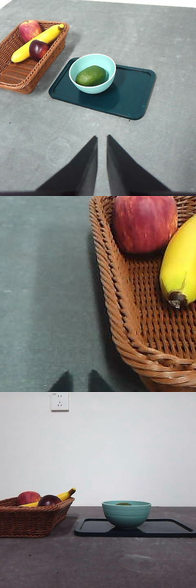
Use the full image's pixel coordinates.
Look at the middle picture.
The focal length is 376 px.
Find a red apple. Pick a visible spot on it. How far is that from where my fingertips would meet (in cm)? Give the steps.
Where the fingertips would meet: pixel (84, 382), depth ≈ 12.3 cm
Red apple: pixel (145, 218), depth ≈ 36.4 cm
Ahead = object depth - fingertip depth = 36.4 - 12.3 = 24.1 cm
Right of the fingertips ≈ 6.1 cm
Down from the fingertips ≈ -10.1 cm
Total distance = √(ahead² + right² + down²) = √(24.1² + 6.1² + (-10.1)²) = 26.8 cm
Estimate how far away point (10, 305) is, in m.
0.35
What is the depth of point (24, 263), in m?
0.41
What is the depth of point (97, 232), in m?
0.35
